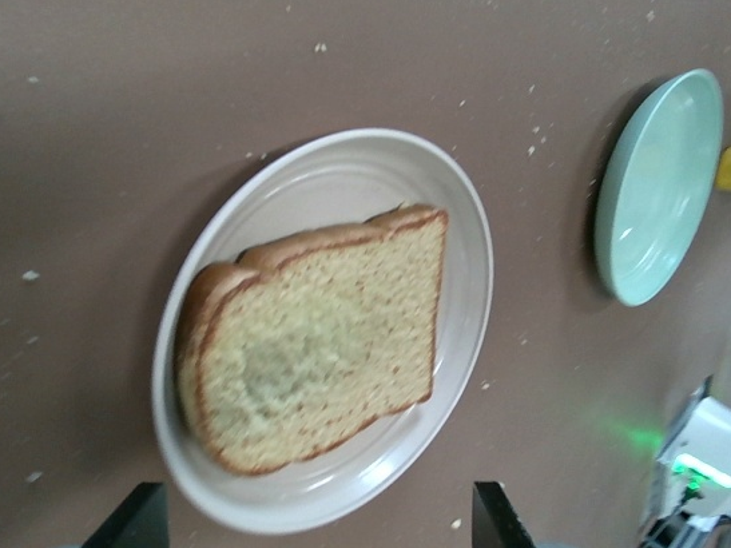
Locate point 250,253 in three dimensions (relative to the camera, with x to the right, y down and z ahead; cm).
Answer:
(-4.8, -0.9, 21.6)

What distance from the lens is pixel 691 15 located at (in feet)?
1.454

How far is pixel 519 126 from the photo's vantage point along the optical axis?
32.9 centimetres

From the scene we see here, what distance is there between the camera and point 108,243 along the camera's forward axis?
0.186 m

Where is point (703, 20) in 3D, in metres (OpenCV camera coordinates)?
(0.293, -0.219, 0.463)

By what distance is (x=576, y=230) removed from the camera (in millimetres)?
416

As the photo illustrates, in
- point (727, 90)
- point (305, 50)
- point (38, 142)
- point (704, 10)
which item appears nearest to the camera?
point (38, 142)

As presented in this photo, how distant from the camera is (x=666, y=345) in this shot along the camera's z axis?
665 millimetres

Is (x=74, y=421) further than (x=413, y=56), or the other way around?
(x=413, y=56)

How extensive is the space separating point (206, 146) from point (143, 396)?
0.345 feet

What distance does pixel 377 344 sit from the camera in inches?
10.46

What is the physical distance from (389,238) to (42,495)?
18.2 cm

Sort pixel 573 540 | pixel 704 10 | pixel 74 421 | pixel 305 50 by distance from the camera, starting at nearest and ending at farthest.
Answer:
pixel 74 421
pixel 305 50
pixel 704 10
pixel 573 540

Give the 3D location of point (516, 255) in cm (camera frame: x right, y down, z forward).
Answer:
(10.7, -1.2, 36.9)

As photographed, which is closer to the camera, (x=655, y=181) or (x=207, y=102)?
(x=207, y=102)

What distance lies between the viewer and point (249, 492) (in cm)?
24.8

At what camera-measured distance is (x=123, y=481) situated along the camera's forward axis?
0.214 meters

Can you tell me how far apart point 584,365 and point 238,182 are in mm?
414

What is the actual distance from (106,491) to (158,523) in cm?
8.9

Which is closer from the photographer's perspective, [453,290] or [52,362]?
[52,362]

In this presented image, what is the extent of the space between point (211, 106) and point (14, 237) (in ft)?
0.273

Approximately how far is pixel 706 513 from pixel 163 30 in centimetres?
103.3

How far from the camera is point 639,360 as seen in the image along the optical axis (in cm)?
60.8
